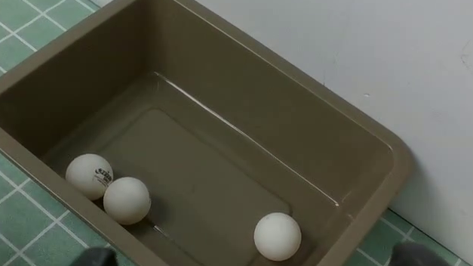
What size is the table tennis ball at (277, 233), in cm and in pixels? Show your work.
Physical size ≈ 4.0 cm
Opposite edges: (277, 212), (277, 261)
Size in pixels = 261 - 212 = 49 px
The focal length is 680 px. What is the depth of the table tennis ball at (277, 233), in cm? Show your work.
Depth = focal length × physical size / size in pixels = 680 × 4.0 / 49 = 55.5 cm
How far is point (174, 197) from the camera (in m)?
0.613
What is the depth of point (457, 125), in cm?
52.9
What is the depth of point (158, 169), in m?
0.628
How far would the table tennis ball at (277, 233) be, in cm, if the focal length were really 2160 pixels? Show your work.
Depth = focal length × physical size / size in pixels = 2160 × 4.0 / 49 = 176.3 cm
